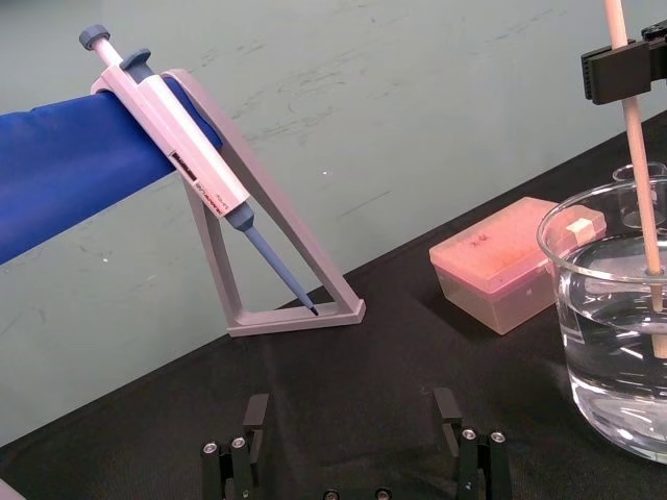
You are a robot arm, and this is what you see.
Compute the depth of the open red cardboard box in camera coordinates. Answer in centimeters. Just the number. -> No open red cardboard box visible.
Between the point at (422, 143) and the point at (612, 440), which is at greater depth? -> point at (422, 143)
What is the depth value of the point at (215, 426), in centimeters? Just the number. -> 35.1
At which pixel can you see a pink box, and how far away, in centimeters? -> (505, 261), 29.1 cm
